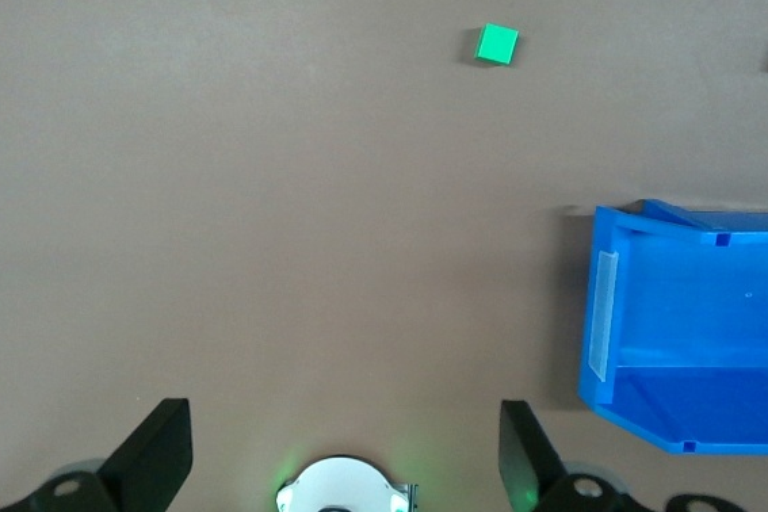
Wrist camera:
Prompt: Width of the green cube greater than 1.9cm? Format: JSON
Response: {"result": true}

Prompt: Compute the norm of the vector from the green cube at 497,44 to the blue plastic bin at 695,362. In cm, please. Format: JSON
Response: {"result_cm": 47.9}

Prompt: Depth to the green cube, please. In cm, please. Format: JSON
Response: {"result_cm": 56.4}

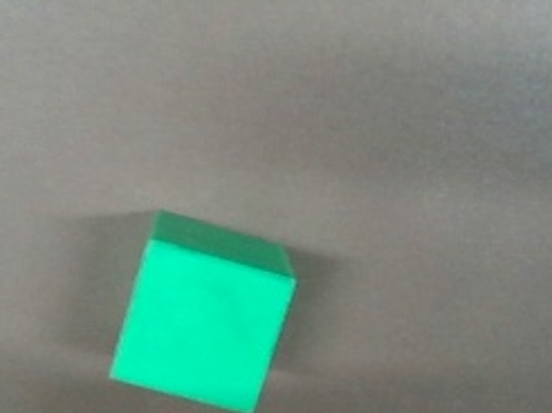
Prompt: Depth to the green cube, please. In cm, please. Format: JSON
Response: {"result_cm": 21.3}

